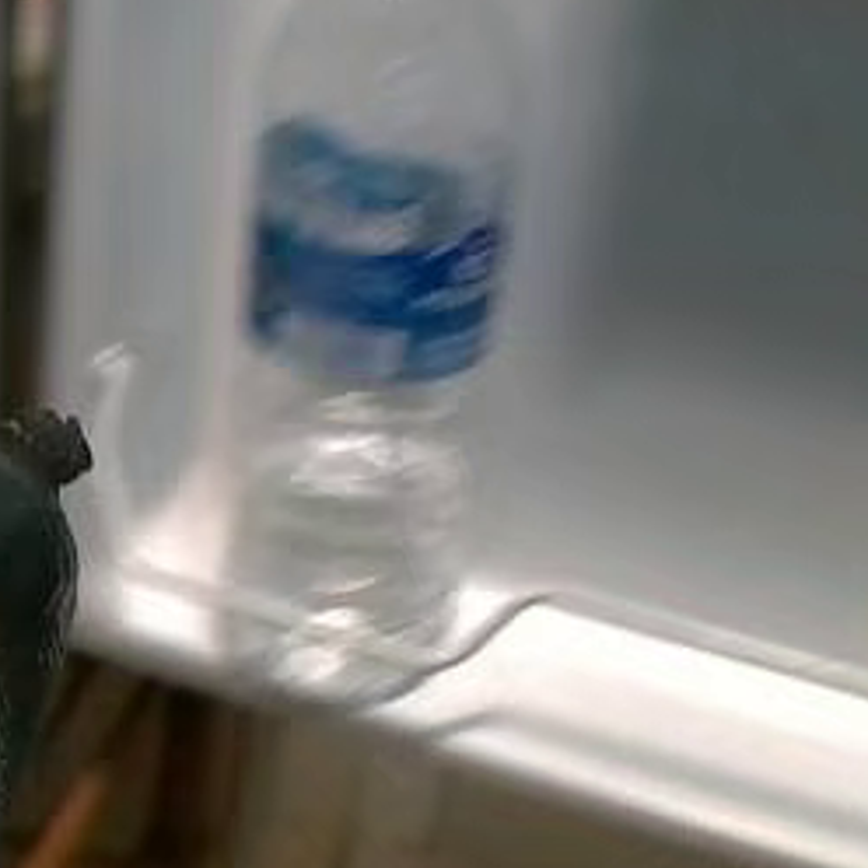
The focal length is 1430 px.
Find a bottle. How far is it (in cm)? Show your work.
Location: (372, 407)
Edge pixels: (248, 261), (499, 285)
Apparent size = sqrt((499 - 248)**2 + (285 - 261)**2) = 252 px
Real size ~ 6.4 cm
Depth = focal length * real size / apparent size = 1430 * 6.4 / 252 = 36.3 cm
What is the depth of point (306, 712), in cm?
40.2
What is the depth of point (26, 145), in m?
0.41
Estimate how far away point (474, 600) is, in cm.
42.2
